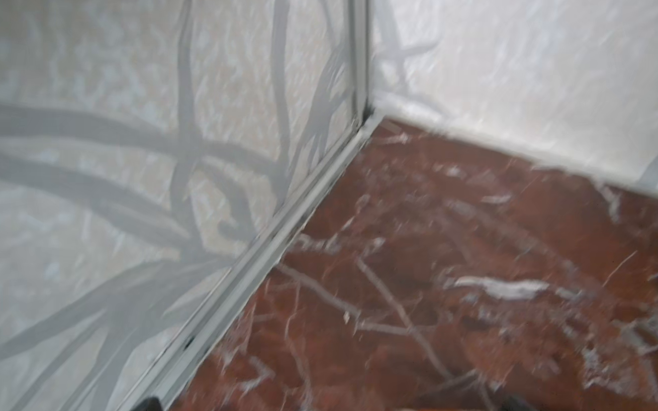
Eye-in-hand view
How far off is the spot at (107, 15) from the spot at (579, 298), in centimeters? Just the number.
44.5
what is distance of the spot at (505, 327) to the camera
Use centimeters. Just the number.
30.8
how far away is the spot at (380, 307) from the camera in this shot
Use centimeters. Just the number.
33.1
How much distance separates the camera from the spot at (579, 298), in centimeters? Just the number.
31.9
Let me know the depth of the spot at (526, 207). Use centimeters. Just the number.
39.0
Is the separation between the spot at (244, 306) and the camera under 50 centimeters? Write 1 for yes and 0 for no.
1
